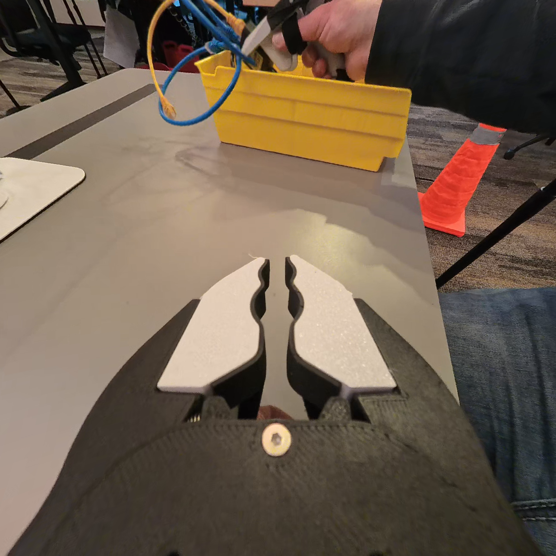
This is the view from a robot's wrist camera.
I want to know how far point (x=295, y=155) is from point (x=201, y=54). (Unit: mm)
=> 3021 mm.
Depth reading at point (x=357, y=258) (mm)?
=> 246 mm.
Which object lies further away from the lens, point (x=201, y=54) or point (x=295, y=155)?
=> Point (x=201, y=54).
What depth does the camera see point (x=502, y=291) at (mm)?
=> 283 mm.
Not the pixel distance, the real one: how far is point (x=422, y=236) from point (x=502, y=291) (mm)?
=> 126 mm.
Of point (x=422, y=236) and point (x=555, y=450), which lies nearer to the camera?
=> Point (x=555, y=450).
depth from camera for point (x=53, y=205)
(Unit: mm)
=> 293 mm.
